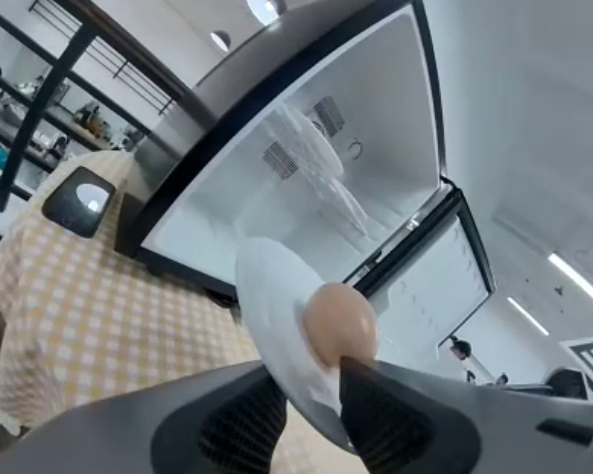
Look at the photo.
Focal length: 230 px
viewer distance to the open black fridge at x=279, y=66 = 7.4 inches
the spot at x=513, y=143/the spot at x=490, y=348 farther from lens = the spot at x=490, y=348
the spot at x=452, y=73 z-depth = 47.8 inches
